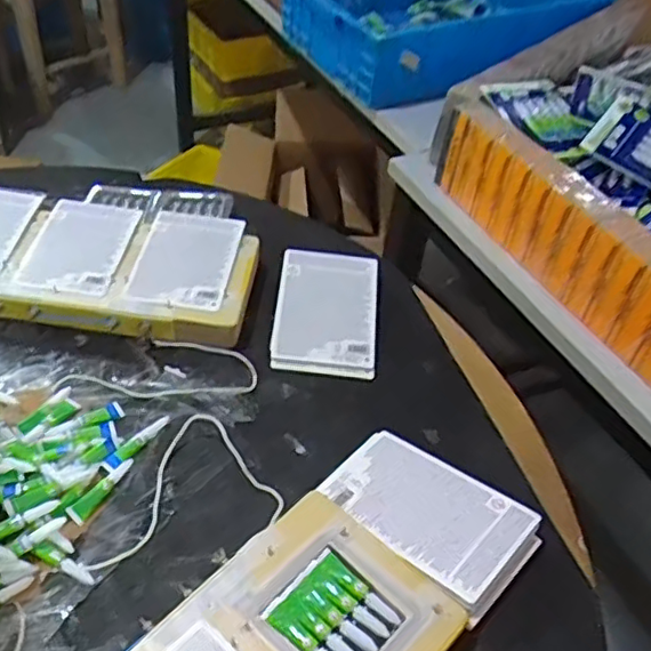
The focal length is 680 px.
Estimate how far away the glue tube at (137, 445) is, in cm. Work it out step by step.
Endpoints: (107, 471), (166, 416)
Real size ~ 8.1 cm
Apparent size = sqrt((166 - 107)**2 + (471 - 416)**2) = 81 px
Depth = focal length * real size / apparent size = 680 * 8.1 / 81 = 68.0 cm
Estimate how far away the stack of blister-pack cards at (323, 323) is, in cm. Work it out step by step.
Endpoints: (326, 252), (326, 376)
Real size ~ 14.7 cm
Apparent size = 376 - 252 = 124 px
Depth = focal length * real size / apparent size = 680 * 14.7 / 124 = 80.6 cm
